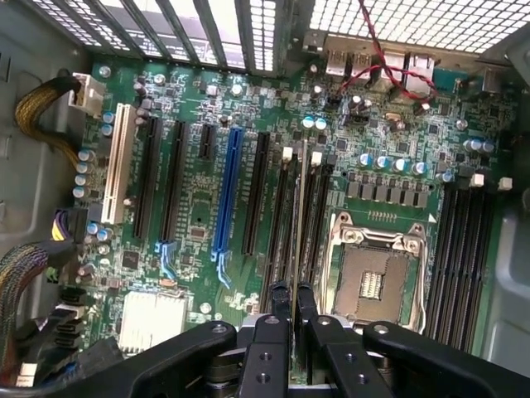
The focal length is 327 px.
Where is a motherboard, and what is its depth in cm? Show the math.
Pixel: (199, 217)
Edge pixels: (76, 205), (442, 210)
Size in the image = √((442 − 76)² + (210 − 205)²) = 366 px
Real size ≈ 27.7 cm
Depth = focal length × real size / size in the image = 327 × 27.7 / 366 = 24.7 cm
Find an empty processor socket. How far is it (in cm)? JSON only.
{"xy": [372, 282], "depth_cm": 24.4}
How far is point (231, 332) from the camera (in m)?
0.101
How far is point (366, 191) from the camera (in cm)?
24.0
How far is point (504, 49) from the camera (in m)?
0.197
